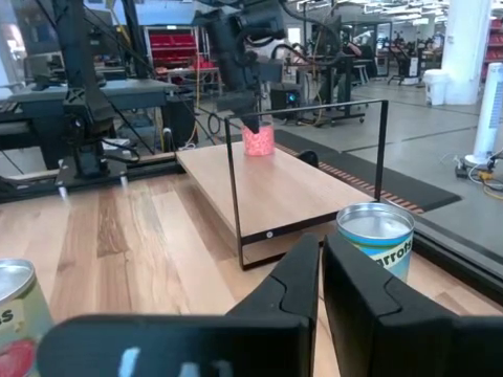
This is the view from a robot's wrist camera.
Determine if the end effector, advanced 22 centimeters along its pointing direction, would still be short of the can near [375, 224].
No.
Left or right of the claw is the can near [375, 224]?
The answer is right.
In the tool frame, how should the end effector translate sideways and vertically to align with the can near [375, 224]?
Move the gripper 6.7 centimeters right and 7.8 centimeters down.
